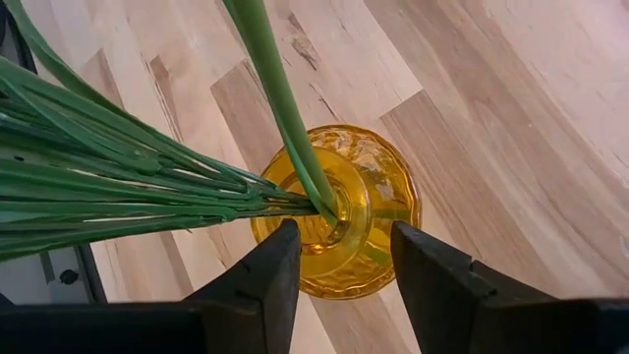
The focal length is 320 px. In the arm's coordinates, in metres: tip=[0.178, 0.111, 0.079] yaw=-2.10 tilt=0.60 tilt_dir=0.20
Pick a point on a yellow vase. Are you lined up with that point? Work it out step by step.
Yellow vase: at (346, 270)
Going straight down, the gripper lands at: (364, 228)
Gap right in the image ≈ -0.007 m
Gap up in the image ≈ -0.017 m
Image right, in the arm's axes = (cos(yaw), sin(yaw)) = (cos(-2.10), sin(-2.10)) = (-0.505, -0.863)
Image up, in the arm's axes = (-sin(yaw), cos(yaw)) = (0.863, -0.505)
Move = gap right × image right + gap up × image up = -0.007 × (-0.505, -0.863) + (-0.017) × (0.863, -0.505) = (-0.011, 0.015) m
Goal = tip + move = (0.178, 0.111) + (-0.011, 0.015) = (0.167, 0.126) m
Distance to move = √((-0.011)² + 0.015²) = 0.019 m
Lined up (within 0.02 m)? 0.019 < 0.02, so yes
